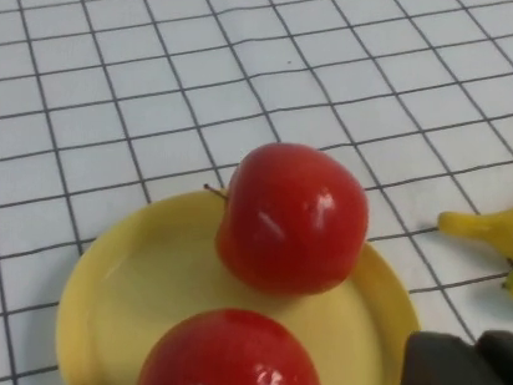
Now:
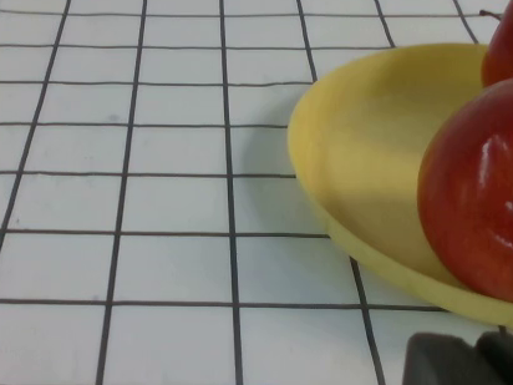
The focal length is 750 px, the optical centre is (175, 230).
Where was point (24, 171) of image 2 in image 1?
out of view
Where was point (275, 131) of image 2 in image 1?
[49, 311]
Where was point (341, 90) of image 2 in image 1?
[99, 262]
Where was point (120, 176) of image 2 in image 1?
out of view
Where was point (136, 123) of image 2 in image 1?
out of view
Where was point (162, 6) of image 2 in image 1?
out of view
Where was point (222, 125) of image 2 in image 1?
[0, 313]
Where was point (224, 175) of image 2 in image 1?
[9, 376]
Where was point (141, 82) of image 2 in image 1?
out of view
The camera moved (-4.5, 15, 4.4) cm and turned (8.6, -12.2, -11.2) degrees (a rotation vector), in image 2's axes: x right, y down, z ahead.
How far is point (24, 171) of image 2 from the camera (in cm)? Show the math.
Match in image 1: out of view, so can't triangulate
Estimated depth ≈ 35.2 cm
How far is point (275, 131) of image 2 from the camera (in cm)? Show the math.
Match in image 1: (49, 311)
Lens distortion: small
Without the rotation = (49, 311) rotated by (-8.6, 12.2, 11.2) degrees = (183, 414)
Shift in y = 414 - 131 = 283 px
Pixels from centre = 414 - 230 = 184 px
Depth = (focal length × move down - pixels from centre × move ahead) / shift = (750 × 15 - 184 × 4.4) / 283 = (11250 - 809.6) / 283 = 10440.4 / 283 = 36.9 cm
